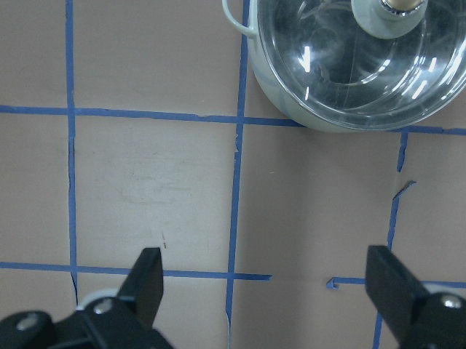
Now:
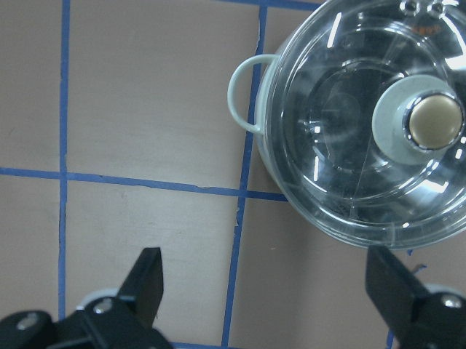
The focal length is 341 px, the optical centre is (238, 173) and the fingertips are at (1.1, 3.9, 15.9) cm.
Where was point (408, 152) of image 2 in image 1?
[384, 25]
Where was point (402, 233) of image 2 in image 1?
[394, 117]
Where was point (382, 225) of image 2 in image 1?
[375, 113]
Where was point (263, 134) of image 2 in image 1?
[256, 34]
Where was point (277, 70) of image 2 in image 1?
out of view
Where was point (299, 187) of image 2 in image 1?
[293, 79]
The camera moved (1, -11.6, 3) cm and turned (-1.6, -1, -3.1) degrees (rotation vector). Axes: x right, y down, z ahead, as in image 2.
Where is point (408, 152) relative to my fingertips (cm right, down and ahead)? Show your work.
In image 1: (384, 25)
Lens distortion: small
Without the rotation = (384, 25) rotated by (1.6, 1, 3.1) degrees = (401, 21)
Shift in y = 21 - 152 = -131 px
Pixels from centre = 21 - 173 = -152 px
Depth = (focal length * move down - pixels from centre * move ahead) / shift = (341 * (-11.6) - (-152) * 3) / (-131) = (-3955.6 - (-456)) / (-131) = -3499.6 / (-131) = 26.7 cm
Right of the camera = (x - centre x) * depth / focal length = (408 - 238) * 26.7 / 341 = 13.3 cm
Down from the camera = (y - centre y) * depth / focal length = (152 - 173) * 26.7 / 341 = -1.6 cm
Offset = (right, down, depth) - fingertips = (13.3, -1.6, 26.7) - (1.1, 3.9, 15.9) = (12.2, -5.5, 10.8) cm
Between the fingers? no
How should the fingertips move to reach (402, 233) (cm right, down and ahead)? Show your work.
In image 1: (394, 117)
Lens distortion: small
Without the rotation = (394, 117) rotated by (1.6, 1, 3.1) degrees = (405, 115)
Shift in y = 115 - 233 = -118 px
Pixels from centre = 115 - 173 = -58 px
Depth = (focal length * move down - pixels from centre * move ahead) / shift = (341 * (-11.6) - (-58) * 3) / (-118) = (-3955.6 - (-174)) / (-118) = -3781.6 / (-118) = 32.0 cm
Right of the camera = (x - centre x) * depth / focal length = (402 - 238) * 32.0 / 341 = 15.4 cm
Down from the camera = (y - centre y) * depth / focal length = (233 - 173) * 32.0 / 341 = 5.6 cm
Offset = (right, down, depth) - fingertips = (15.4, 5.6, 32.0) - (1.1, 3.9, 15.9) = (14.3, 1.7, 16.1) cm
Between the fingers? no
